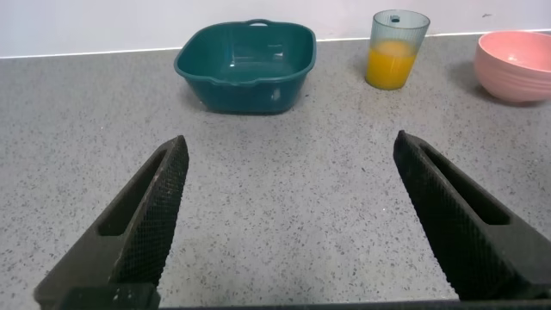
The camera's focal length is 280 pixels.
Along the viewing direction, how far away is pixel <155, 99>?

approximately 0.493m

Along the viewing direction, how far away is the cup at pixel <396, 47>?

approximately 0.427m

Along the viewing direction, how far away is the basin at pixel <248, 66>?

approximately 0.545m

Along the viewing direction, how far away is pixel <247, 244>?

approximately 0.287m

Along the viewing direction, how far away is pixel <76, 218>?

approximately 0.318m

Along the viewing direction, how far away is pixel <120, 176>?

approximately 0.363m

